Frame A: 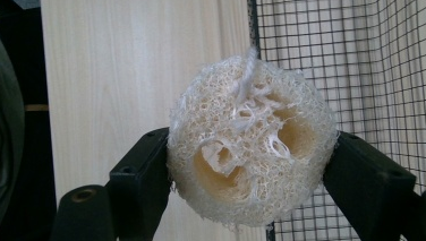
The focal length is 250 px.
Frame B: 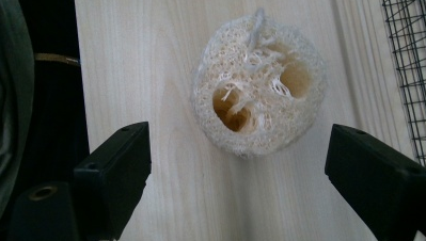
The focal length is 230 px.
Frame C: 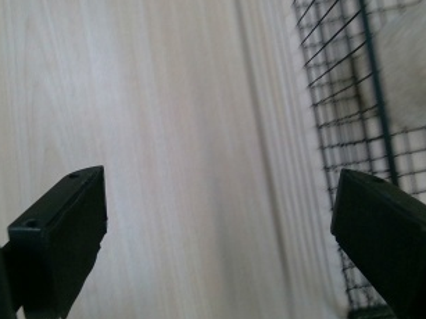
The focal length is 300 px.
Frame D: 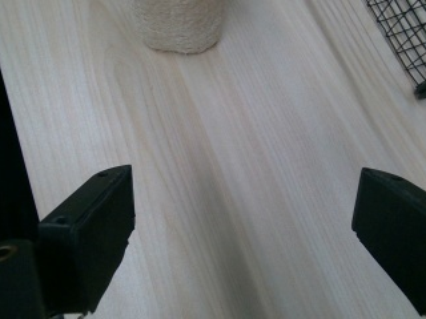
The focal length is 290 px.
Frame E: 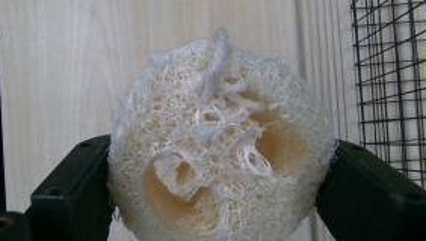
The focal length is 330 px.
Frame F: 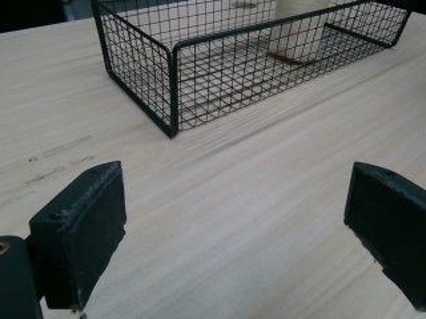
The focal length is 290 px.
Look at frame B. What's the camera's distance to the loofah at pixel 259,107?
10.2 centimeters.
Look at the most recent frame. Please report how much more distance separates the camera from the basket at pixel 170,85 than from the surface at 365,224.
13.2 centimeters.
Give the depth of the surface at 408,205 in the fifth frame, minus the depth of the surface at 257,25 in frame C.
-13.1 centimeters.
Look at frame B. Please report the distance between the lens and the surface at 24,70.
27.4 centimeters.
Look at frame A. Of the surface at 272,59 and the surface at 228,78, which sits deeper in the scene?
The surface at 272,59.
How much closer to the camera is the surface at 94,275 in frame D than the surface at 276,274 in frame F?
9.3 centimeters.
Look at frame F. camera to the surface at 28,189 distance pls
20.4 centimeters.
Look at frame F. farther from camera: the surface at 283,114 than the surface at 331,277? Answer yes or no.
Yes.
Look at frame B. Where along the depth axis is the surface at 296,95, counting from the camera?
10.8 centimeters.
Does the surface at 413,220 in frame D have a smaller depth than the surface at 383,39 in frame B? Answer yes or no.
Yes.
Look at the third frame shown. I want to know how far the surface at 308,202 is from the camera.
19.8 centimeters.
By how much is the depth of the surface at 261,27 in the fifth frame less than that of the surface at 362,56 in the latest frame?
15.7 centimeters.
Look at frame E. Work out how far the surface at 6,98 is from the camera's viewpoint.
21.4 centimeters.
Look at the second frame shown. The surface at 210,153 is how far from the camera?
17.7 centimeters.
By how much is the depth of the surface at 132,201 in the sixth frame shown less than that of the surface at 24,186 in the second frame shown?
6.5 centimeters.
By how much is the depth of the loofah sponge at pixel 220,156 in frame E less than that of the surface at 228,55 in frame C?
12.4 centimeters.
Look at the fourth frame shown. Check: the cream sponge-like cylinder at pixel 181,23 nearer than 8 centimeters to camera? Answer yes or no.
No.
